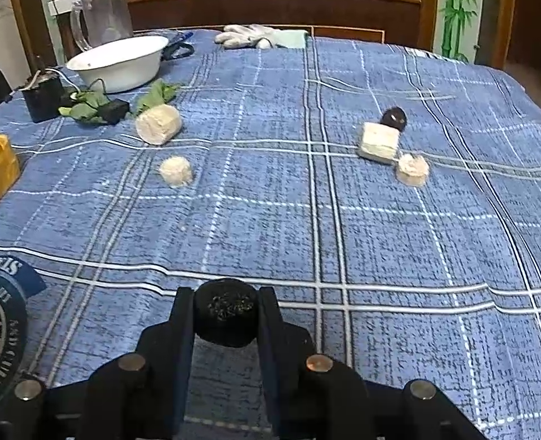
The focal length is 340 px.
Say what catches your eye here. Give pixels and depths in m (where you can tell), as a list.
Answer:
- dark wooden sideboard [282, 9]: 0.734 m
- small black box [42, 96]: 0.322 m
- blue plaid tablecloth [421, 246]: 0.202 m
- white bowl [119, 62]
- clear glass pitcher [104, 10]
- dark round fruit [226, 311]: 0.101 m

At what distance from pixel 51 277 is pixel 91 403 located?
6.14 inches

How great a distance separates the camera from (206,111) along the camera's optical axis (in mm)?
324

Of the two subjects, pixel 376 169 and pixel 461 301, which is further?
pixel 376 169

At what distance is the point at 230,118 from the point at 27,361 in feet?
0.87

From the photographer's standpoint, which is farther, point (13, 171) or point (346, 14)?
point (346, 14)

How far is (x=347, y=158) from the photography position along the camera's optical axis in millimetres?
271

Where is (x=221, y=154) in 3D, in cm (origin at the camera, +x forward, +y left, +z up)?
(26.8, 3.8, 5.2)

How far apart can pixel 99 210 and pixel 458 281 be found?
239 mm

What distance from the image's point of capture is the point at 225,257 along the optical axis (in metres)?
0.20

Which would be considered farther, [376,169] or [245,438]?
[376,169]

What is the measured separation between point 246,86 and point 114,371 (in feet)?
1.18

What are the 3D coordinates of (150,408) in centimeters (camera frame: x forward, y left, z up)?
(6.2, 2.4, -4.1)

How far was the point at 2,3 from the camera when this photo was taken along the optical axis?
897 mm

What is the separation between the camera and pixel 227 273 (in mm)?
188

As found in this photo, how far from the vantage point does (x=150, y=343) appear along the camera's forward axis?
81mm

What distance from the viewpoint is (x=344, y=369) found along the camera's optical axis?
75 millimetres

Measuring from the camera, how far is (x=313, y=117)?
1.052 feet
